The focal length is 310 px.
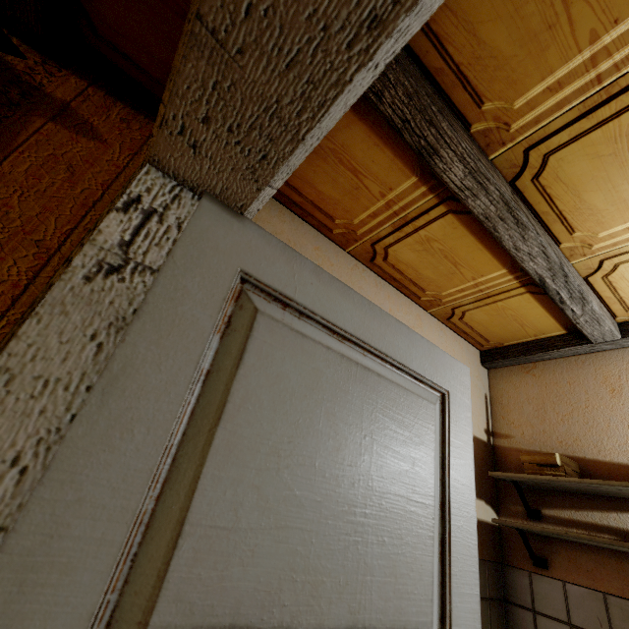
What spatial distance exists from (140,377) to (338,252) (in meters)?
1.56

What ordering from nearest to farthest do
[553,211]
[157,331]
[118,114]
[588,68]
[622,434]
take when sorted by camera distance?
[157,331] < [588,68] < [118,114] < [553,211] < [622,434]

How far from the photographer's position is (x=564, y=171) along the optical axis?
1.30m

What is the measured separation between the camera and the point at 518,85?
1.09m

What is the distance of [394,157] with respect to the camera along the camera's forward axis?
1402mm

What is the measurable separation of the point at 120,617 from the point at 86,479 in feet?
0.66

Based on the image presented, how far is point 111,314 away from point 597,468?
260 cm

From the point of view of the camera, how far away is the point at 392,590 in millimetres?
719

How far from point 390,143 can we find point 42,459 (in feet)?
4.89

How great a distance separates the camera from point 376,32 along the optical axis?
43 centimetres

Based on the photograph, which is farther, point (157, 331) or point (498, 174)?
point (498, 174)

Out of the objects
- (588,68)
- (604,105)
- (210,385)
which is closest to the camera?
(210,385)

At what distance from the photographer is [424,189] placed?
1503 mm

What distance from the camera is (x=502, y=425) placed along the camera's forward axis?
2.38 meters

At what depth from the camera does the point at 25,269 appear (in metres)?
0.99

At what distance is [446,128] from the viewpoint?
1151 mm

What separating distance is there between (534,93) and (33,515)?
169 centimetres

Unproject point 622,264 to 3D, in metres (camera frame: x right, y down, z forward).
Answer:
(1.61, -0.26, 1.64)

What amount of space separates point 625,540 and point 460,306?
150 centimetres

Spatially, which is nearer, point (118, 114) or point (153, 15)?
point (153, 15)

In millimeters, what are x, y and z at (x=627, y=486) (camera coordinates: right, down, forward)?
(1496, 820, 1503)

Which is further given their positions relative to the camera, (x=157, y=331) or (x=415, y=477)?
(x=415, y=477)

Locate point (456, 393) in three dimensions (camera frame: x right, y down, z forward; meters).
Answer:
(0.51, 0.28, 1.12)
